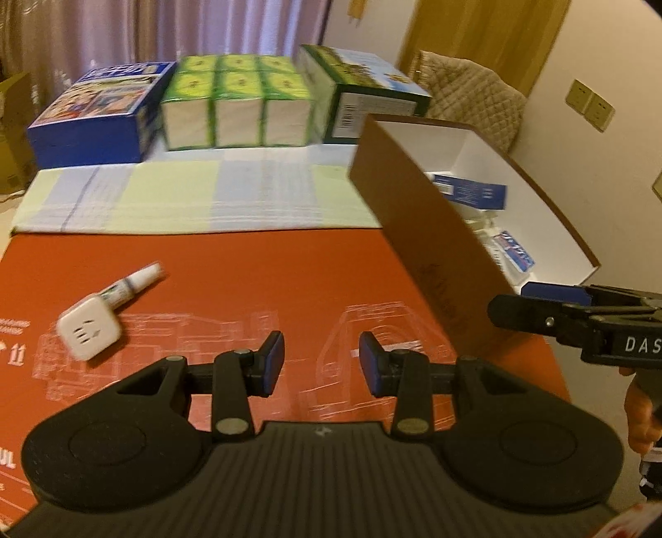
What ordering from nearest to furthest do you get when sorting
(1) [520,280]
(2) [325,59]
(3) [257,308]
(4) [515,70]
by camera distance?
(3) [257,308] < (1) [520,280] < (2) [325,59] < (4) [515,70]

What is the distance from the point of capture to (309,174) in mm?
472

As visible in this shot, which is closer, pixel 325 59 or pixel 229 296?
pixel 229 296

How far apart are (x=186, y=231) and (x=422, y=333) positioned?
309 millimetres

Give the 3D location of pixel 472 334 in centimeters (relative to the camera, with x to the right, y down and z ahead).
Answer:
(15.9, 7.6, 29.7)

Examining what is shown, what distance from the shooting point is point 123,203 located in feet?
1.19

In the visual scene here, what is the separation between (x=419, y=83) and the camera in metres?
0.64

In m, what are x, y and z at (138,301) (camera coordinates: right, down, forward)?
(-0.199, 0.041, 0.288)

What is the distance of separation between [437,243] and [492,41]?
28.92 inches

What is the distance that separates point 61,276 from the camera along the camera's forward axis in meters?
0.28

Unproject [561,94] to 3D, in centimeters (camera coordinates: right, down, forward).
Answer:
(72.8, -51.9, 62.6)

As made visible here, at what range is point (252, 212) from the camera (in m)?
0.40

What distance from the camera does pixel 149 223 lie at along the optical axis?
35.2 centimetres

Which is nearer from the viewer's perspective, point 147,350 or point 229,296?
point 147,350

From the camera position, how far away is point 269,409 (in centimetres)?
25.4

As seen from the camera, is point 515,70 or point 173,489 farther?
point 515,70

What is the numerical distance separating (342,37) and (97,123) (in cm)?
100.7

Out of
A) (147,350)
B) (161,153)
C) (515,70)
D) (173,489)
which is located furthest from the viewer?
(515,70)

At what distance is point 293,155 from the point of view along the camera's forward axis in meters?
0.50

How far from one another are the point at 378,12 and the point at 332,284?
2.810ft

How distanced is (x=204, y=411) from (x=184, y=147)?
1.345ft

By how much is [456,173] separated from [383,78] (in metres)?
0.23

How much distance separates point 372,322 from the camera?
334 millimetres
